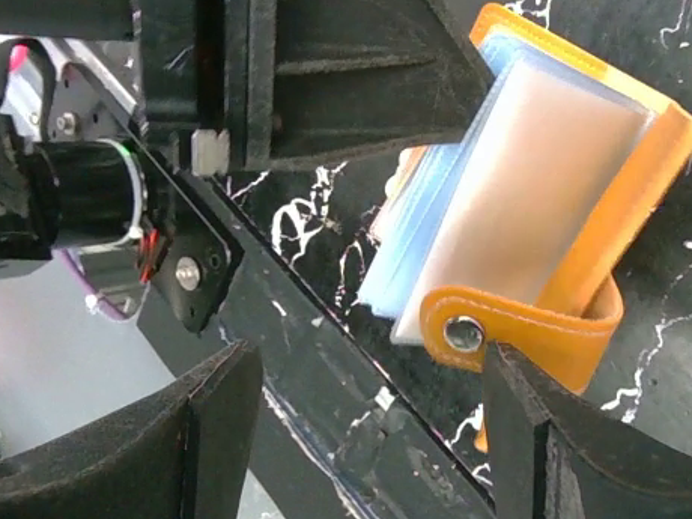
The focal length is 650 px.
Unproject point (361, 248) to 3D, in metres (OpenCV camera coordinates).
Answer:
(0.008, -0.005, 0.309)

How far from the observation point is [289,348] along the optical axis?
0.355 meters

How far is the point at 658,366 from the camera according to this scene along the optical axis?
0.736 ft

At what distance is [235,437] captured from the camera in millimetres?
127

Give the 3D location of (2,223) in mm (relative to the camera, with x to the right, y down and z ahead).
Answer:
(-162, -17, 322)

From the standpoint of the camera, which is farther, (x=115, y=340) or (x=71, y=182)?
(x=115, y=340)

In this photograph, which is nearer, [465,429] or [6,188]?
[465,429]

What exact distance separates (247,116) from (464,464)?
0.664ft

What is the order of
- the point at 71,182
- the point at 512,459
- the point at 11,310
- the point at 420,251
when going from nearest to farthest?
the point at 512,459, the point at 420,251, the point at 71,182, the point at 11,310

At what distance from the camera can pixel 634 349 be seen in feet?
0.752

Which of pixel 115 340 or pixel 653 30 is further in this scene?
pixel 115 340

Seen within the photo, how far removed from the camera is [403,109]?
0.565 feet

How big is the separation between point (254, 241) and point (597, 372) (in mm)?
198

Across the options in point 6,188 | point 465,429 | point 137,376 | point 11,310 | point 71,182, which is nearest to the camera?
point 465,429

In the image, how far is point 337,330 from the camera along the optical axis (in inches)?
12.97

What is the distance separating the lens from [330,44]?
0.155 meters

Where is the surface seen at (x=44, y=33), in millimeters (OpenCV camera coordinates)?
(-60, -45, 137)

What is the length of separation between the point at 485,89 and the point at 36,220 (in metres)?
0.255

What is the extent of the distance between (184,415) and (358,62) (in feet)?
0.304

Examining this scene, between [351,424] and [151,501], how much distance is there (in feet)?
0.835

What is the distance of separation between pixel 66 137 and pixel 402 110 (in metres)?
0.365

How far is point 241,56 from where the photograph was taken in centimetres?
13.5

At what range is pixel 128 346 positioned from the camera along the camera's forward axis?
462 millimetres
